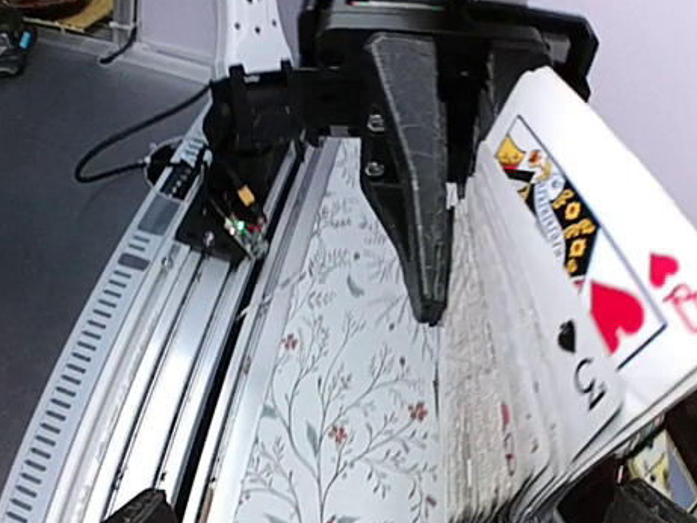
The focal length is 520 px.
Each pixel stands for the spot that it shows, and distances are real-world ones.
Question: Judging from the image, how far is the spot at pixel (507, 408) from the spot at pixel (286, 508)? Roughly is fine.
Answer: ~32 centimetres

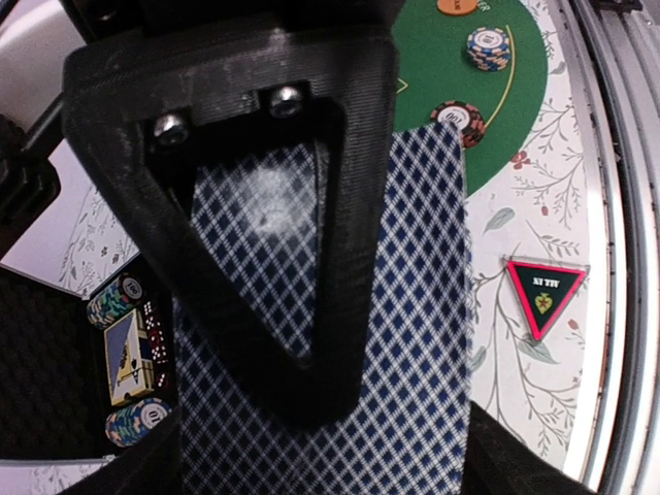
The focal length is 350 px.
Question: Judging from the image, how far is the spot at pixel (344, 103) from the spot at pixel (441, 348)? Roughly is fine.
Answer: ~5 centimetres

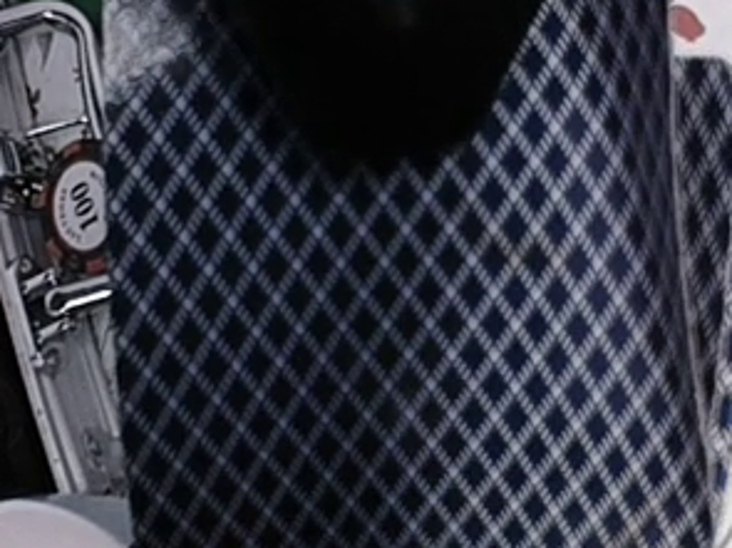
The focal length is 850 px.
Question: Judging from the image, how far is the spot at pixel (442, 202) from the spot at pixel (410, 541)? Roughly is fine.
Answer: ~3 centimetres

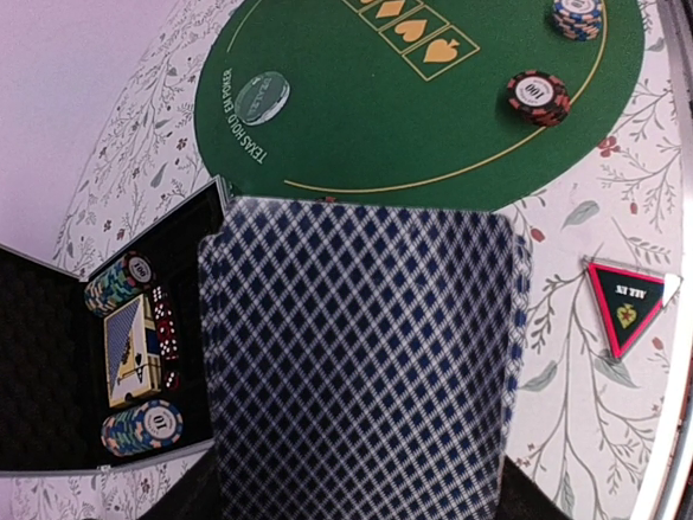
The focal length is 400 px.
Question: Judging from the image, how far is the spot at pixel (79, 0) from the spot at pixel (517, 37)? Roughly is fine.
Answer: ~60 centimetres

